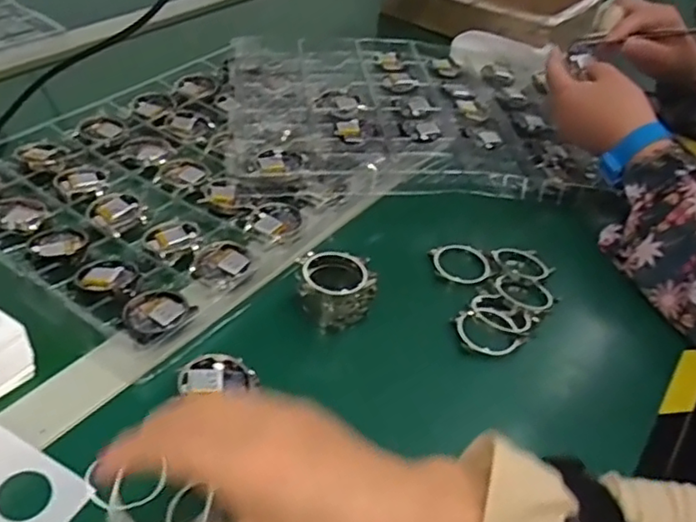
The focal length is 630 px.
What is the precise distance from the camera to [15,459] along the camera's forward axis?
1.149 ft

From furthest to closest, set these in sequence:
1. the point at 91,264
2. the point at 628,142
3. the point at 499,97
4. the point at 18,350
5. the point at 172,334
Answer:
the point at 499,97, the point at 628,142, the point at 91,264, the point at 172,334, the point at 18,350

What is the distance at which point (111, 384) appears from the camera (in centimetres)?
40.0

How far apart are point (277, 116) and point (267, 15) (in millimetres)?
708

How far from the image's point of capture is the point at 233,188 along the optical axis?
56.4 cm

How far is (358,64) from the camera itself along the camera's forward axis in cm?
73.0

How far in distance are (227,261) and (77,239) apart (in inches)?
4.76

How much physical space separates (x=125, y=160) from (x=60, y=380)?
0.254 m

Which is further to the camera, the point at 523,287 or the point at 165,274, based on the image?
the point at 523,287

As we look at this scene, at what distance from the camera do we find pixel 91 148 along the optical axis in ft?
1.938

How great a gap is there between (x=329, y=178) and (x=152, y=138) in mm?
191

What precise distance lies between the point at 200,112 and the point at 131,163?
0.381 ft

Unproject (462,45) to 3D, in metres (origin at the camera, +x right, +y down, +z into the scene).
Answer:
(0.150, -0.284, 0.831)

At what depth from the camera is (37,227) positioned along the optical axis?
498 mm

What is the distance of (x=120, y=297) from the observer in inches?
17.62

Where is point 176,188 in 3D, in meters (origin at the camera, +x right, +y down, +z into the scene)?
(-0.155, -0.065, 0.563)

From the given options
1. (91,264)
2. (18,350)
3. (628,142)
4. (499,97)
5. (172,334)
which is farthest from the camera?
(499,97)

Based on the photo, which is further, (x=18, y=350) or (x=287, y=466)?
(x=18, y=350)

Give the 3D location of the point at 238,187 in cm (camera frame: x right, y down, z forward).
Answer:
(-9.9, -6.7, 56.5)

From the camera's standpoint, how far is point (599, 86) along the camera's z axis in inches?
23.33

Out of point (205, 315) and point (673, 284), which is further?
point (673, 284)

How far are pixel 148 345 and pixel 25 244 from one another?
5.72 inches

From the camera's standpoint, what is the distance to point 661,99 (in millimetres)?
741
